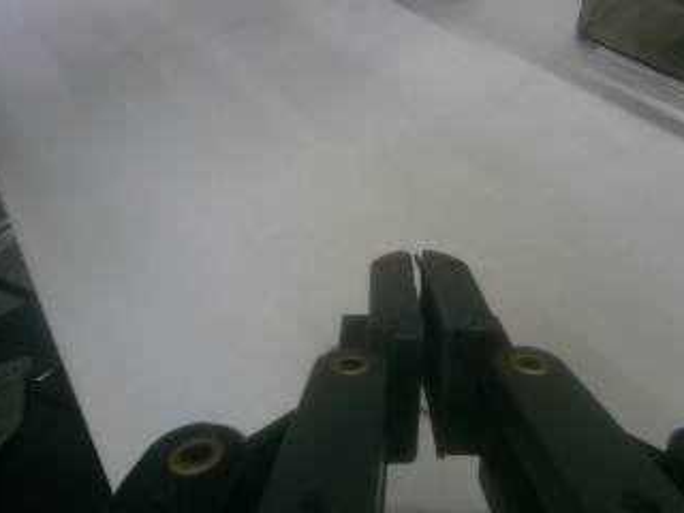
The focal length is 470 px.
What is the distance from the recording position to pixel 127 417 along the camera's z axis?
0.516ft

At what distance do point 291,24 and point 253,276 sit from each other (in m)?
0.155

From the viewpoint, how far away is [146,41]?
27.3 cm

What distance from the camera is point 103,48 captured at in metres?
0.279

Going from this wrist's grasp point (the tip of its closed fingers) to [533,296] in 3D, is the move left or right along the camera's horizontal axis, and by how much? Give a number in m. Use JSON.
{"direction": "right", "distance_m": 0.046}

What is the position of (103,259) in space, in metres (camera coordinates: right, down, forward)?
(-0.096, 0.001, 0.195)

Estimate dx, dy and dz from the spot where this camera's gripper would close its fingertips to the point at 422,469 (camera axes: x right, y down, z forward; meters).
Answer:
(0.006, 0.053, 0.016)

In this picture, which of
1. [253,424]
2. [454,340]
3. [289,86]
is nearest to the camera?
[454,340]

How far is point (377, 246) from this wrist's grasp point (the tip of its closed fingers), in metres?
0.059

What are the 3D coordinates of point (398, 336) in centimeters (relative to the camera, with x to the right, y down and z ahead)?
(0.9, 1.2, 6.9)

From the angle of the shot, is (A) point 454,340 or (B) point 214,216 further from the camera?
(B) point 214,216

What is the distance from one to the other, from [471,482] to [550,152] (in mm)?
122

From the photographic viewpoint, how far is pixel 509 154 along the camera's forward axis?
178 millimetres

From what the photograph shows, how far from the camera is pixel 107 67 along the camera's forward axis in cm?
26.7

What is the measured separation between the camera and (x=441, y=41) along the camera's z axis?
0.221 metres

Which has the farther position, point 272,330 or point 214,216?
point 214,216

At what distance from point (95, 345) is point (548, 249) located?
16.5 centimetres

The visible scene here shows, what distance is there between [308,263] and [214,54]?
0.485 feet

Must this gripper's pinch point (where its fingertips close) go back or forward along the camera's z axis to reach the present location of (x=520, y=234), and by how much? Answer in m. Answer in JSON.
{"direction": "forward", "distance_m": 0.047}

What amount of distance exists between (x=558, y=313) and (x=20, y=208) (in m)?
0.233

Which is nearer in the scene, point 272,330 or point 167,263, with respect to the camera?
point 272,330

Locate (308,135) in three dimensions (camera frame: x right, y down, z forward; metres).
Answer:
(-0.014, -0.053, 0.207)

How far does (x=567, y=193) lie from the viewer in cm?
16.3

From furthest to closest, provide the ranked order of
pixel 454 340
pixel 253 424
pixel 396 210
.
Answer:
pixel 396 210, pixel 253 424, pixel 454 340

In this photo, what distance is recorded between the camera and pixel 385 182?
18.4cm

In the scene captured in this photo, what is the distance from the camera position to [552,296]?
145 millimetres
